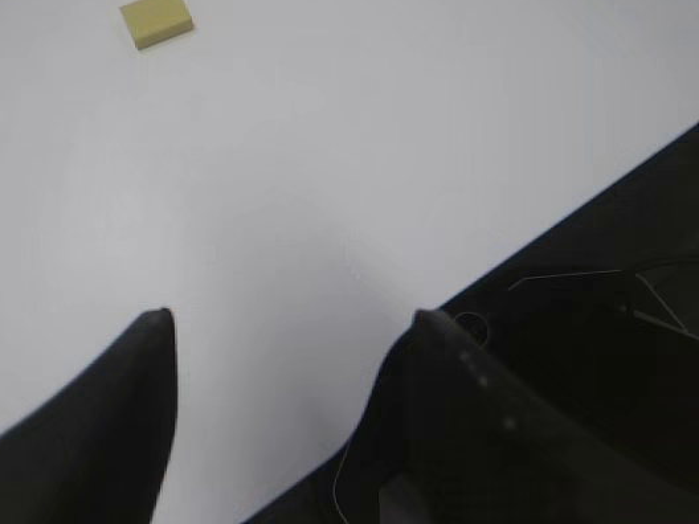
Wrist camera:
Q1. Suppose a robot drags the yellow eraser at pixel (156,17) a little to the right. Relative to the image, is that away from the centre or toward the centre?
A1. toward the centre

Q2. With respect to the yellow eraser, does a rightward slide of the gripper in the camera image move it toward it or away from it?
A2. away from it

